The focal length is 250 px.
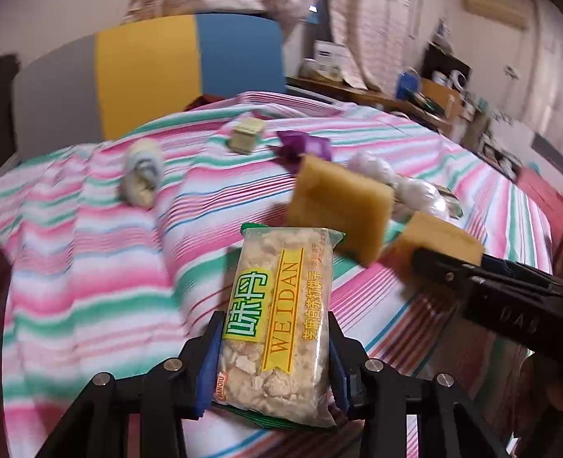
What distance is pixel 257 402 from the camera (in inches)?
2.97

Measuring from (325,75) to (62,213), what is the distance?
4.240 ft

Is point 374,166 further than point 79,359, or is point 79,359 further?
point 374,166

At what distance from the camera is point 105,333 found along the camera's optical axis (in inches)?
4.13

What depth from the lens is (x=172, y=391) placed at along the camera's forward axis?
0.058m

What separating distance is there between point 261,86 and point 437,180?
82.3 centimetres

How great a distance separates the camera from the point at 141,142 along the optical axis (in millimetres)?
212

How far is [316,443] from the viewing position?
3.11 inches

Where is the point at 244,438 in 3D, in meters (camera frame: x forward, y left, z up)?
(0.081, 0.016, -0.094)

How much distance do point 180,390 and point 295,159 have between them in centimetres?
26.6

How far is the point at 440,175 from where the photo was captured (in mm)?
357

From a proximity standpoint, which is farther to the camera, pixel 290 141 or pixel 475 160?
pixel 475 160

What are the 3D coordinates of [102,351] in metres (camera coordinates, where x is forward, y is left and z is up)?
(0.096, 0.098, -0.064)

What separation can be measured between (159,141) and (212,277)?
278 millimetres

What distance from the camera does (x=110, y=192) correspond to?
0.704ft

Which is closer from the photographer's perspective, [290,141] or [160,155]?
[160,155]

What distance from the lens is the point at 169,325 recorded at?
125 millimetres

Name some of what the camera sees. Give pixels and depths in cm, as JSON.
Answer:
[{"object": "snack packet", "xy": [277, 325], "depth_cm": 9.4}]
